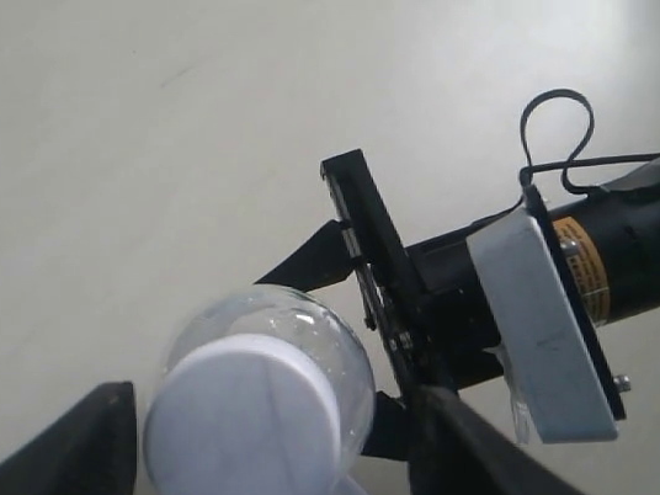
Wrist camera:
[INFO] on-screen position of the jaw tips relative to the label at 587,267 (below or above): Below.
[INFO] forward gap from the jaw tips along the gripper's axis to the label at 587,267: 0.12 metres.
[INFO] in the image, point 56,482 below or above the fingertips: Below.
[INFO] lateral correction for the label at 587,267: 0.12 metres to the right.
